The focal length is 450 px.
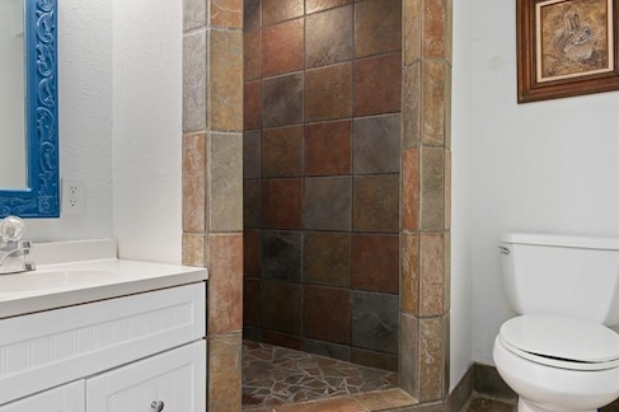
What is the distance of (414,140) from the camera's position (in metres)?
1.77

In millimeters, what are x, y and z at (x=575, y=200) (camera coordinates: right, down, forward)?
(1180, -25, 2028)

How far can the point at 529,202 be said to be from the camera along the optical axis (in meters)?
2.15

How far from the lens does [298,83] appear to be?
272 cm

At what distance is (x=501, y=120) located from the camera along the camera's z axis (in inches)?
87.4

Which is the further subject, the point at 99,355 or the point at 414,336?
the point at 414,336

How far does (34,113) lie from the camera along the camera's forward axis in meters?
1.52

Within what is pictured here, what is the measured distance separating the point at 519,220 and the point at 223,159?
1480 millimetres

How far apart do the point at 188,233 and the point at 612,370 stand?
136 centimetres

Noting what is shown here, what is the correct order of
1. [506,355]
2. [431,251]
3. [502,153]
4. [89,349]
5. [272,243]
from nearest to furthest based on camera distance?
[89,349]
[506,355]
[431,251]
[502,153]
[272,243]

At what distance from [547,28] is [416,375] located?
5.46 ft

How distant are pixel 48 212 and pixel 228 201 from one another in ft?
2.17

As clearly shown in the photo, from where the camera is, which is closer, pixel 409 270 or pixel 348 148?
pixel 409 270

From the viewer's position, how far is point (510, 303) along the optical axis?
2.00 meters

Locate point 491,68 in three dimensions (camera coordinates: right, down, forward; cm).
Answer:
(89, -68, 225)

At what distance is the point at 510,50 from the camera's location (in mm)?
2200

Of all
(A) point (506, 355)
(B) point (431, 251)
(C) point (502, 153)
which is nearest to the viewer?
(A) point (506, 355)

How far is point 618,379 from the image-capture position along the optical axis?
133 centimetres

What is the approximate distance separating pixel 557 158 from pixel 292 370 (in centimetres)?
164

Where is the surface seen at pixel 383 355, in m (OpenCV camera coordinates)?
(0.40, 0.81, 2.42)

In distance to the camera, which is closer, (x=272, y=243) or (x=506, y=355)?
(x=506, y=355)

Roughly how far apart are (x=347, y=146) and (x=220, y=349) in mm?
1449

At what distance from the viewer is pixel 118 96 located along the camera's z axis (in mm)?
1740
